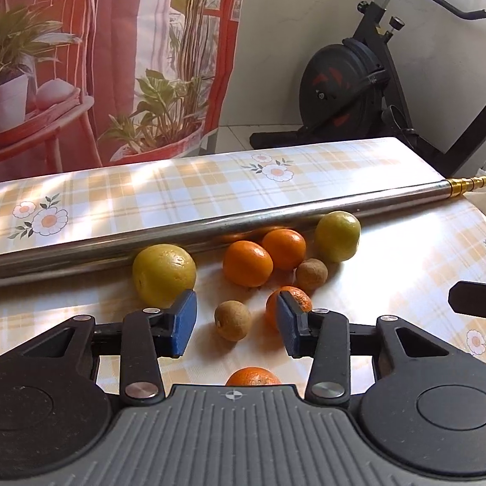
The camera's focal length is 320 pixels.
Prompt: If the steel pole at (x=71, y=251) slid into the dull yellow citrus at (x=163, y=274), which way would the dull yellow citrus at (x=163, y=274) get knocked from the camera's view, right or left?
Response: right

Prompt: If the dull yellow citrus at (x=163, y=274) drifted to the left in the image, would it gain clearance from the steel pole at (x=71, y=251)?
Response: no

